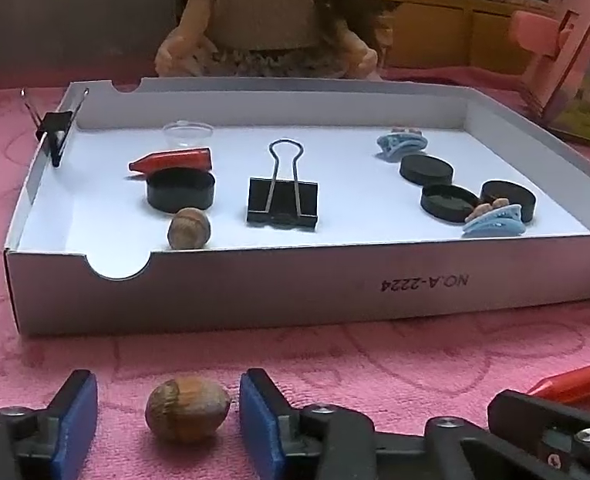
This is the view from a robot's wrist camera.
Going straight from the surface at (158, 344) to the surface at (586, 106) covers 42.2 cm.
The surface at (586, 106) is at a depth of 44.4 cm.
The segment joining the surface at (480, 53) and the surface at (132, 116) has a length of 41.0 cm.
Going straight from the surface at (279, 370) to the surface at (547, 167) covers 25.0 cm.
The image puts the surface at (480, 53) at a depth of 59.8 cm.
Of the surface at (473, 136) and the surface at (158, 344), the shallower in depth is the surface at (158, 344).
